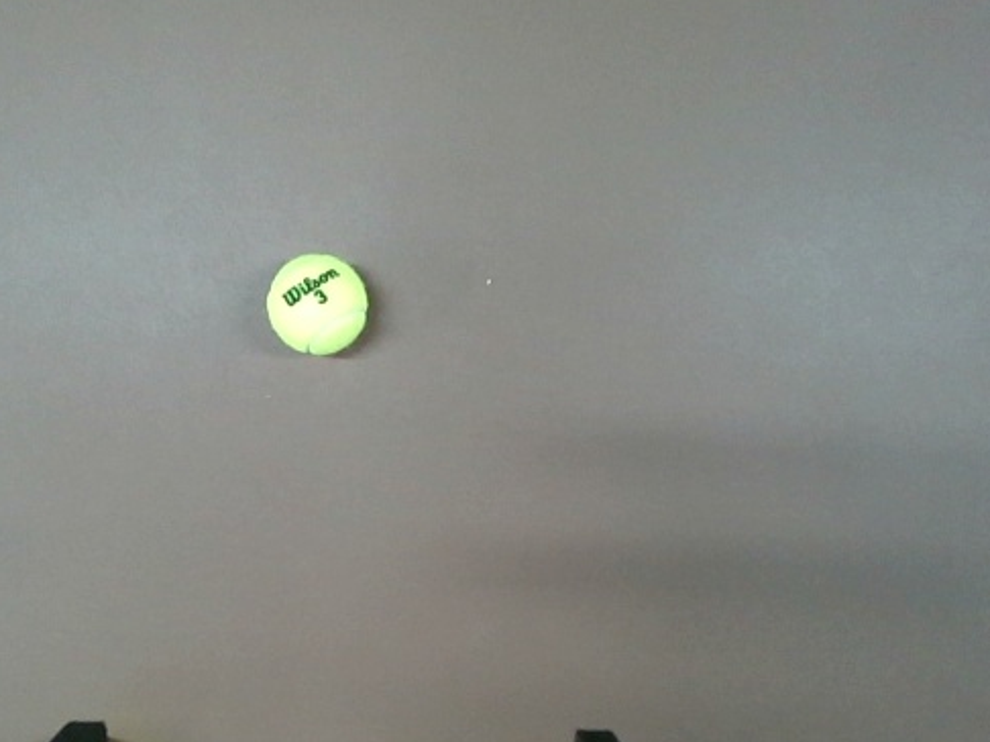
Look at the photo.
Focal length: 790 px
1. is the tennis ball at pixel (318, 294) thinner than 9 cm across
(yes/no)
Yes
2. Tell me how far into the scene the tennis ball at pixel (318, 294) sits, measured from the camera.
Around 52.0 cm
